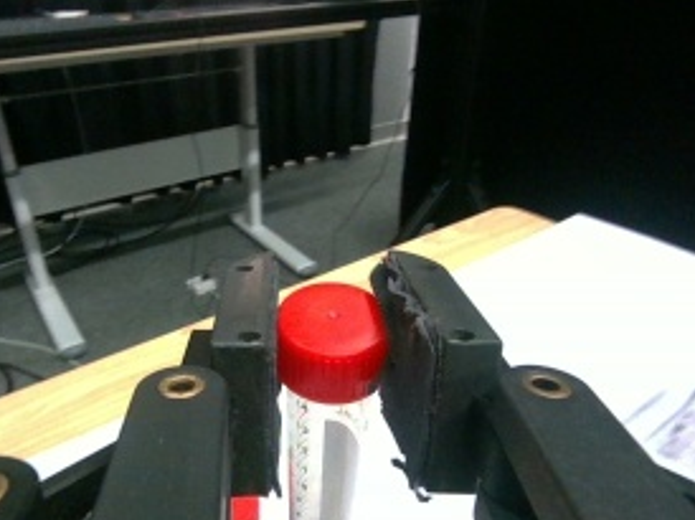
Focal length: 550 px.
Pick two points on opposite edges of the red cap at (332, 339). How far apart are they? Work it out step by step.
Physical size ≈ 2.1 cm
Edges: (332, 285), (332, 402)
Size in the image = 402 - 285 = 117 px
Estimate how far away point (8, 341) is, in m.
1.51
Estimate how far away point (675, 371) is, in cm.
41.6
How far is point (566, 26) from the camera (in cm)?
116.0
